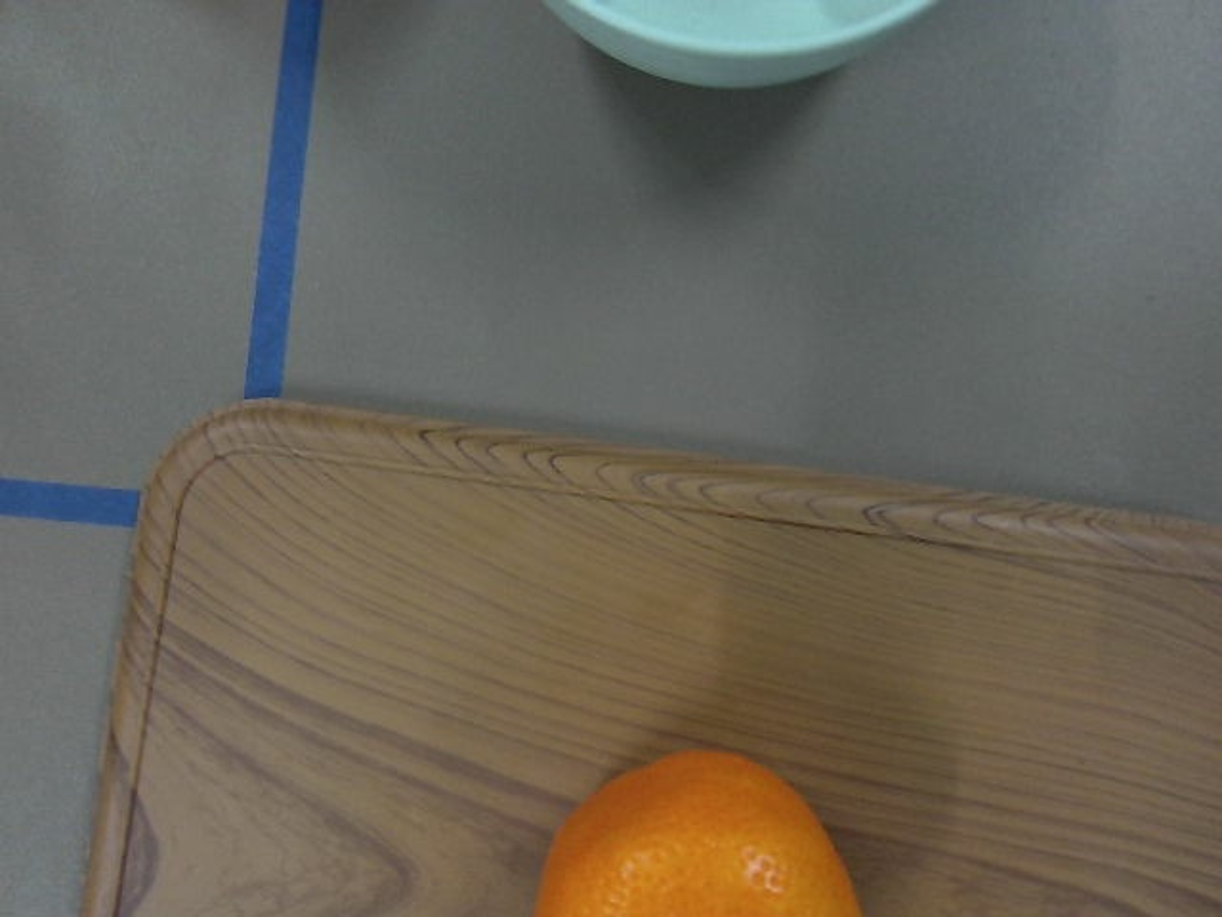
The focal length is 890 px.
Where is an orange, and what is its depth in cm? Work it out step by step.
Position in the image: (697, 831)
Endpoints: (556, 833), (825, 833)
Span in the image = 825 − 556 = 269 px
True span ≈ 5.9 cm
Distance from the camera = focal length × true span ÷ span in the image = 890 × 5.9 ÷ 269 = 19.5 cm
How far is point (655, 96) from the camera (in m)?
0.243
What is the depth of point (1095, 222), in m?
0.238
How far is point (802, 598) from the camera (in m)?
0.220
